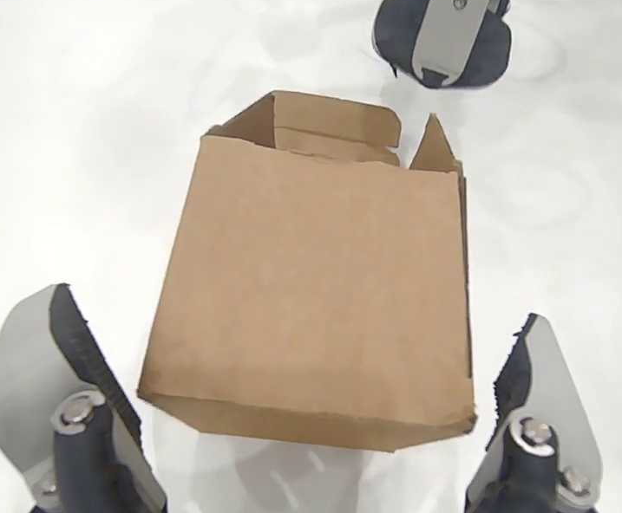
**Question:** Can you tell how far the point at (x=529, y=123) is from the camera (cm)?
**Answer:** about 26.7 cm

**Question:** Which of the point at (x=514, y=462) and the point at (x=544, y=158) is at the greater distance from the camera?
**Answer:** the point at (x=544, y=158)

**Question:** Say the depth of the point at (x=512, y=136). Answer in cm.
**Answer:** about 26.0 cm

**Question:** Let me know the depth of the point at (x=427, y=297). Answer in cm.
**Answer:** about 10.6 cm

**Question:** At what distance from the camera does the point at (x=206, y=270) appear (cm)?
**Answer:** about 10.2 cm

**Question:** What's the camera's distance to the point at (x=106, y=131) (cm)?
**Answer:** about 23.4 cm

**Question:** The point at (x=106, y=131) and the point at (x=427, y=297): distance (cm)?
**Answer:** about 20.7 cm

